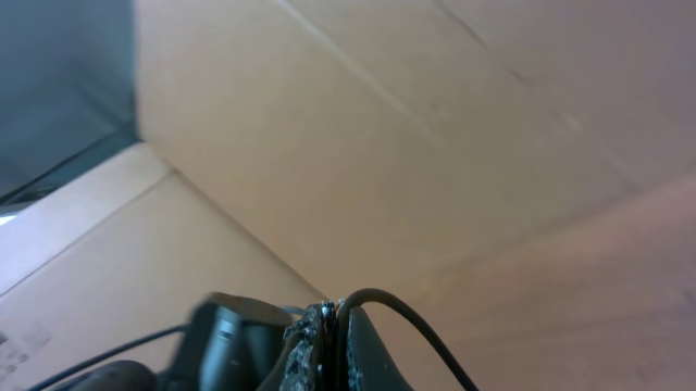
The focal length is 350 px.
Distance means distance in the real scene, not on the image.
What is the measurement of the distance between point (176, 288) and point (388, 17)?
0.876 metres

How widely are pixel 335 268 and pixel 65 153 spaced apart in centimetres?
320.4

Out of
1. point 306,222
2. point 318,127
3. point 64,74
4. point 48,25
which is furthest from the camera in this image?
point 64,74

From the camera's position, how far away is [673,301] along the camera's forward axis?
0.288m

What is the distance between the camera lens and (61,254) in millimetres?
889

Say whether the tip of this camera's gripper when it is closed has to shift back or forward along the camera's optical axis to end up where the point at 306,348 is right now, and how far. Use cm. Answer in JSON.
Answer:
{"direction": "back", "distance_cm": 2.7}

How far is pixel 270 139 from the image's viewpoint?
0.692 m

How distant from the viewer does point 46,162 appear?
2.907 metres

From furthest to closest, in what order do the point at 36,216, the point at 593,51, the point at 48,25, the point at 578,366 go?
the point at 48,25
the point at 36,216
the point at 593,51
the point at 578,366

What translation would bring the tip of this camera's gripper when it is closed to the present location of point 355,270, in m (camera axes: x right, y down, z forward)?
(0.024, 0.152, 0.761)

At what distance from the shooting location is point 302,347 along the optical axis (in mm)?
69

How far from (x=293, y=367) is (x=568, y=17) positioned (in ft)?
1.327

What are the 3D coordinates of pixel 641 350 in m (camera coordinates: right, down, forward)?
(0.239, 0.127, 0.283)

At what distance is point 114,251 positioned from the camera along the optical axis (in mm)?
941

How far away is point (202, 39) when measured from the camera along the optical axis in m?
0.610

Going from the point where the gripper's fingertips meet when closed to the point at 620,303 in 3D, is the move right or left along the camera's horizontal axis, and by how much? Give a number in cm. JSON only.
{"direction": "right", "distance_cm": 25.6}

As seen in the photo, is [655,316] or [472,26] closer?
[655,316]

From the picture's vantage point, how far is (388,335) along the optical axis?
26.58 inches

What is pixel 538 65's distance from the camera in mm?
374

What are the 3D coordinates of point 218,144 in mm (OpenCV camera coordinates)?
(-291, -112, 809)

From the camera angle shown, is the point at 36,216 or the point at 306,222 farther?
the point at 36,216

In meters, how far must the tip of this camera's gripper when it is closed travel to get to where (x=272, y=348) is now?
0.149

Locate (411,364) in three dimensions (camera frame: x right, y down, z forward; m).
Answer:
(0.103, 0.264, 0.545)

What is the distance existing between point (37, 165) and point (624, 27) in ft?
12.367

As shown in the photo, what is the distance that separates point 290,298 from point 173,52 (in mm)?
723

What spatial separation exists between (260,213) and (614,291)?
757mm

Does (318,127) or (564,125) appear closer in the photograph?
(564,125)
